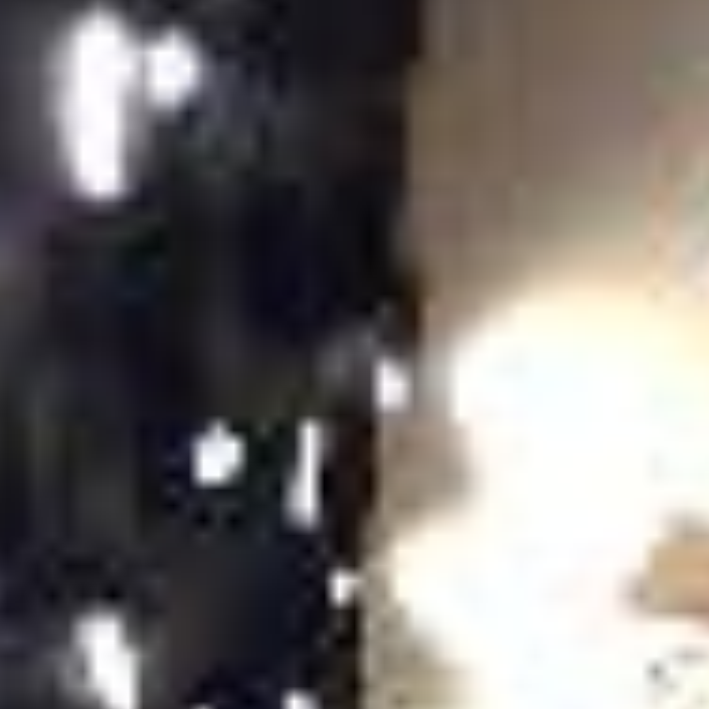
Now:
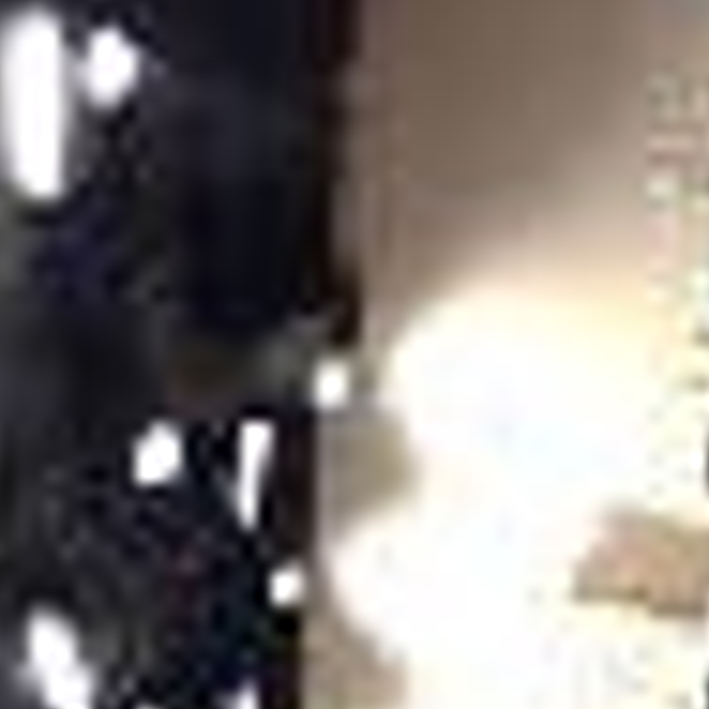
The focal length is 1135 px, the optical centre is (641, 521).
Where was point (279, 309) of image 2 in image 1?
[334, 311]
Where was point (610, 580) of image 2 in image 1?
[671, 591]
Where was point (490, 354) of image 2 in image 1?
[554, 359]
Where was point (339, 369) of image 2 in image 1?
[399, 373]
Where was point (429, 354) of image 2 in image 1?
[492, 358]
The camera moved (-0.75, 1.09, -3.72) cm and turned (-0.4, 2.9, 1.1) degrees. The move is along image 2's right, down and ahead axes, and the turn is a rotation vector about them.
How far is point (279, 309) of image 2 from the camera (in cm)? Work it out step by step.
In image 1: (334, 311)
Lens distortion: too large to triangulate
Estimated depth ≈ 594.0 cm
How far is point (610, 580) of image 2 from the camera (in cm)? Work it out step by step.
In image 1: (671, 591)
Lens distortion: small
With the camera's turn undone = (671, 591) rotated by (0.4, -2.9, -1.1) degrees = (615, 583)
Parallax in x = 615 - 610 = 5 px, too small to triangulate
Estimated depth ≈ 624.5 cm
